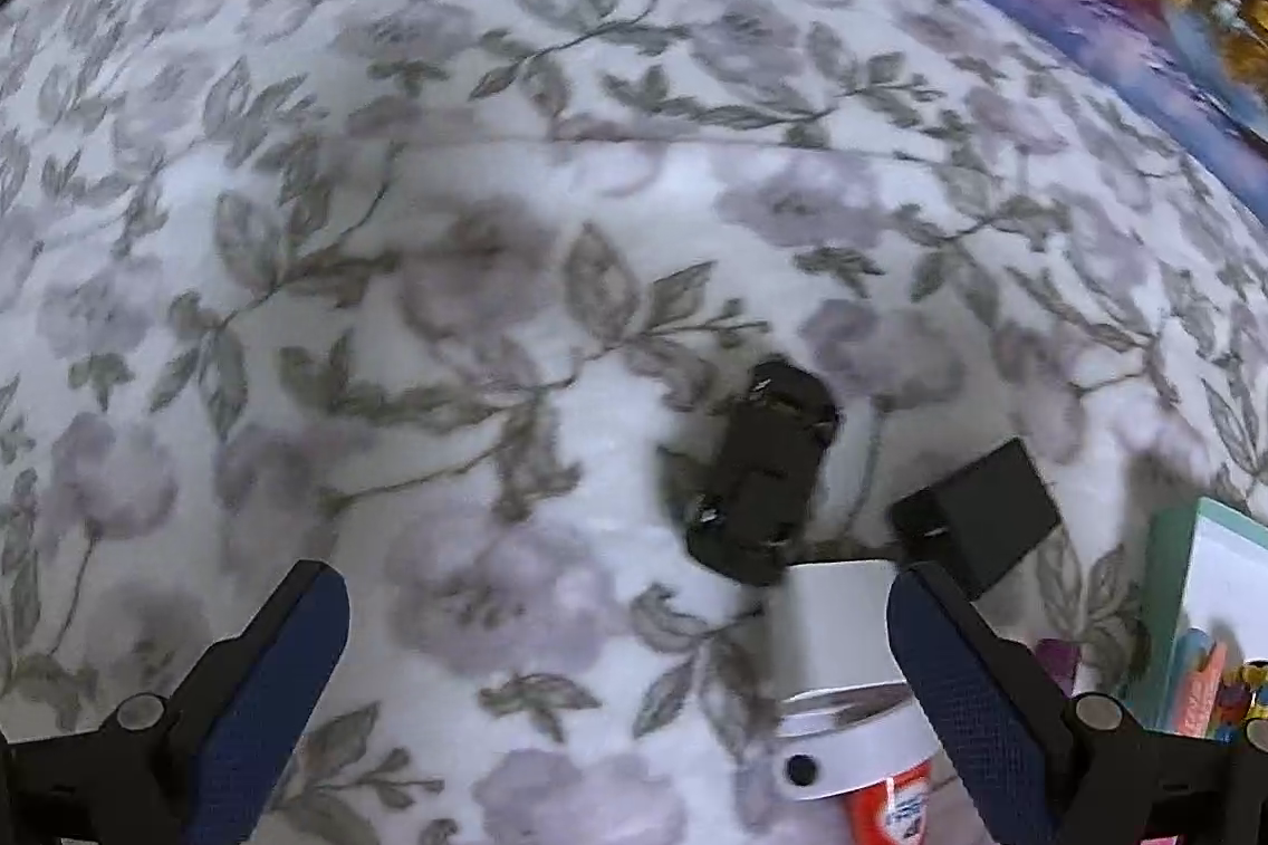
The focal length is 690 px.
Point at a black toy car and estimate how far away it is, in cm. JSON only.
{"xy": [749, 515], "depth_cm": 19.6}
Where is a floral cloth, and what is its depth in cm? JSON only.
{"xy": [383, 202], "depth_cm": 25.3}
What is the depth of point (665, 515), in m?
0.22
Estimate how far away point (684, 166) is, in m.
0.26
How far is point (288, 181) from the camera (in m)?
0.25
